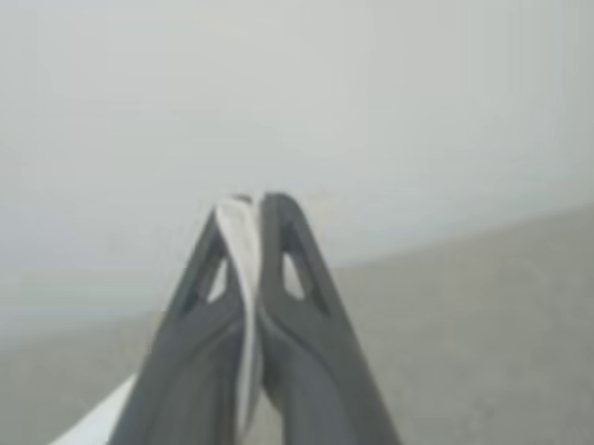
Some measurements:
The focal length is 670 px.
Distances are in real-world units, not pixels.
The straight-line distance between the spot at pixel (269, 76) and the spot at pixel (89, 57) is 140 millimetres.
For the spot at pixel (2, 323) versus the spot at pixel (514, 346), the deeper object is the spot at pixel (2, 323).
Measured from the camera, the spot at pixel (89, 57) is 507 millimetres away.
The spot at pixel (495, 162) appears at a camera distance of 566 millimetres.
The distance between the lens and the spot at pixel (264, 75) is 523 millimetres.
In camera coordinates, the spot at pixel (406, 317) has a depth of 319 millimetres.
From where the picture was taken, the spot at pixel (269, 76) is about 524 millimetres away.
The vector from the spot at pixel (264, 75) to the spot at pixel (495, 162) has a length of 209 millimetres.
